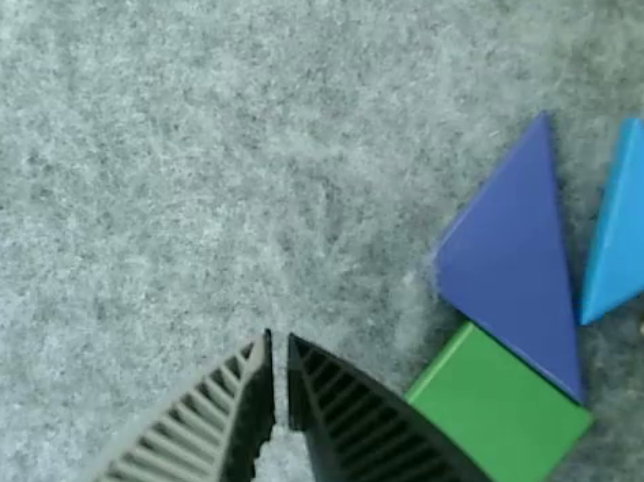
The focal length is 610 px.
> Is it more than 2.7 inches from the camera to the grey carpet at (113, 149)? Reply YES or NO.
YES
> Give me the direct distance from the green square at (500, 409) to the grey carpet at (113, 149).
4.5 inches
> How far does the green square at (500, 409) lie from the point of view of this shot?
5.3 inches
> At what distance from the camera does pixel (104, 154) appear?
6.3 inches
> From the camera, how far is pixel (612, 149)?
5.7 inches
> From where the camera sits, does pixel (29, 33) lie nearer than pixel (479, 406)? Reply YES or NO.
NO
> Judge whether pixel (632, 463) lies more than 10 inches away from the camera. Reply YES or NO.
NO
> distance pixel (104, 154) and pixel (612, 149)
4.9 inches
